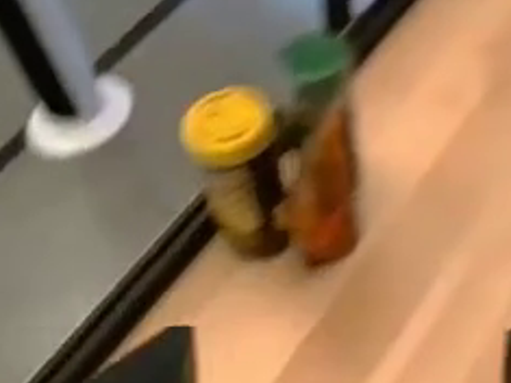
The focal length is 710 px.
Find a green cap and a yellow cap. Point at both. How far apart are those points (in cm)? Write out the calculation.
Green cap: pixel (318, 57), depth ≈ 41.2 cm
Yellow cap: pixel (231, 125), depth ≈ 39.2 cm
Offset in the image plane ≈ 6.6 cm
Depth offset = 41.2 − 39.2 = 2.0 cm
Straight-line distance = √(offset in the image plane² + depth offset²) = √(6.6² + 2.0²) = 6.9 cm
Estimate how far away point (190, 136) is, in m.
0.393
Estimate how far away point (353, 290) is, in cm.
44.1
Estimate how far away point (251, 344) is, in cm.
42.9
